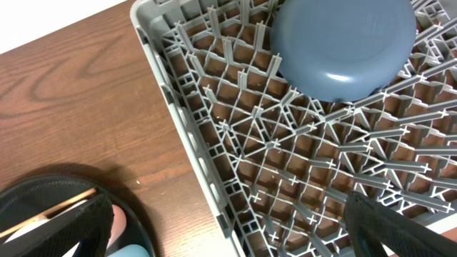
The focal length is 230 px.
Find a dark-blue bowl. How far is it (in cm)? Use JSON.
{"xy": [343, 43], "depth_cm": 30.7}
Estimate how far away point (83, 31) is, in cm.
44.6
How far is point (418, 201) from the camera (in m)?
0.342
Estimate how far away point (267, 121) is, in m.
0.390
